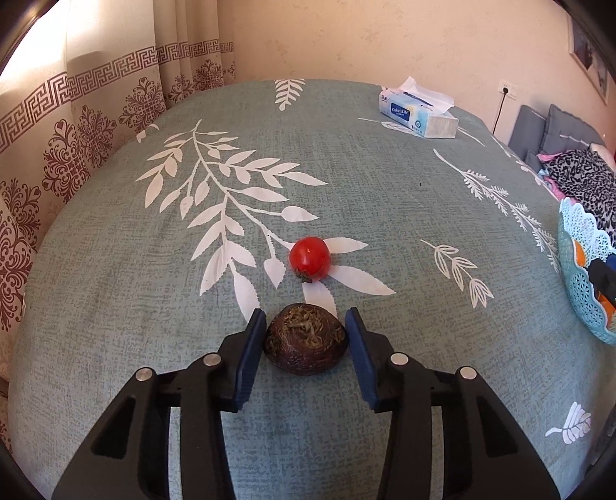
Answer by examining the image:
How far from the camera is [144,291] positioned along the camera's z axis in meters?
0.136

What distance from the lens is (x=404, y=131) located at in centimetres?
31.4

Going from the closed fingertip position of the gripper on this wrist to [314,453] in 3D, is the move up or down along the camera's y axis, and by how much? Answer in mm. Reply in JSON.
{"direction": "down", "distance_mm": 60}

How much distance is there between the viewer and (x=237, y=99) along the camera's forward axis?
379 mm

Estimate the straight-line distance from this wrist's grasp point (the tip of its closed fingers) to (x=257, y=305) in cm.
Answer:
3.0

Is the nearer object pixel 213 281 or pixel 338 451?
pixel 338 451

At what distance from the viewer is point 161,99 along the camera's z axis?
38.2cm

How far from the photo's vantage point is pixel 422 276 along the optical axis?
15.4cm

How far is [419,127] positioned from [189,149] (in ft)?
1.111

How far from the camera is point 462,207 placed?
0.206 m

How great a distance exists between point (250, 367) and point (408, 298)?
10.9 cm

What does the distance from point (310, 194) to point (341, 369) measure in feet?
0.484

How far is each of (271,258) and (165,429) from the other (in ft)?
0.405

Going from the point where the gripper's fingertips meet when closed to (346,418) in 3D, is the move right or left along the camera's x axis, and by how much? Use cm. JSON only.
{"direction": "right", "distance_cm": 2.1}

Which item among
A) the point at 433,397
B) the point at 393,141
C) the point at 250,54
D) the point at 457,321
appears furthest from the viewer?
the point at 250,54

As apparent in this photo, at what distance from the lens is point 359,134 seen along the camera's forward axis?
28.9 centimetres

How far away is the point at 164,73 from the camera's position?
1.174 feet

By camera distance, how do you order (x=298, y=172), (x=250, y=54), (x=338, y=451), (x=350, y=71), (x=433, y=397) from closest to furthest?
(x=433, y=397) → (x=338, y=451) → (x=298, y=172) → (x=250, y=54) → (x=350, y=71)

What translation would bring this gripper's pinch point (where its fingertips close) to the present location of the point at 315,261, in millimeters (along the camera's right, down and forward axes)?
(6, -30, 7)

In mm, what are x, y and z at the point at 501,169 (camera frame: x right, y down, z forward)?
(335, -144, 282)

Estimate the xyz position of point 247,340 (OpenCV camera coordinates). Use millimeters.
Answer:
(-23, 35, 89)

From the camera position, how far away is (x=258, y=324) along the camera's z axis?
0.339ft

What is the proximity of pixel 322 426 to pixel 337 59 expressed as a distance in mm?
1213

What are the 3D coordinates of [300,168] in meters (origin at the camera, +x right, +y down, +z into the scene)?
(-0.005, -0.087, 0.230)

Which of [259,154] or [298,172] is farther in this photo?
[259,154]

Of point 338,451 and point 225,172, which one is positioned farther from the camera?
point 225,172

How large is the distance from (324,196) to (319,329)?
0.132 meters
